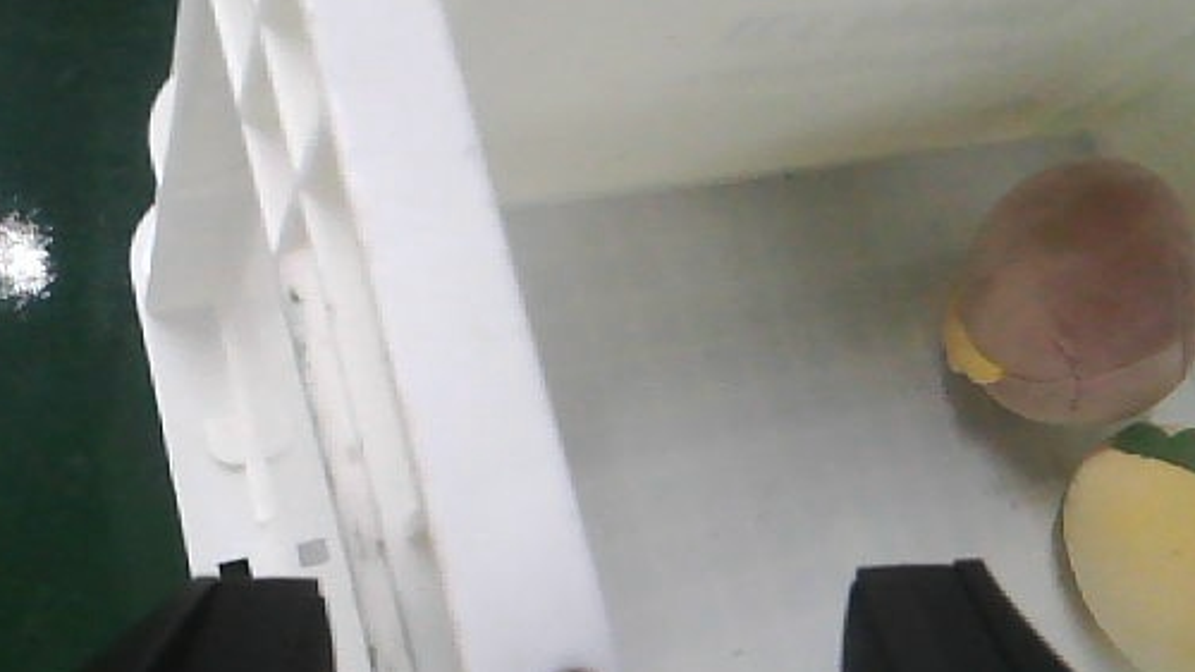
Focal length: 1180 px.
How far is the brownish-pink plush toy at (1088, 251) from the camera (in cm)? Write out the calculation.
True size ≈ 8.5 cm
Endpoints: (1053, 425), (1107, 158)
Apparent size = sqrt((1107 - 1053)^2 + (425 - 158)^2) = 272 px
Distance = focal length * true size / apparent size = 1180 * 8.5 / 272 = 36.9 cm
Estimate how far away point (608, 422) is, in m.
0.361
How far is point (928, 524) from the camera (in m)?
0.389
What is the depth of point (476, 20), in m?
0.243
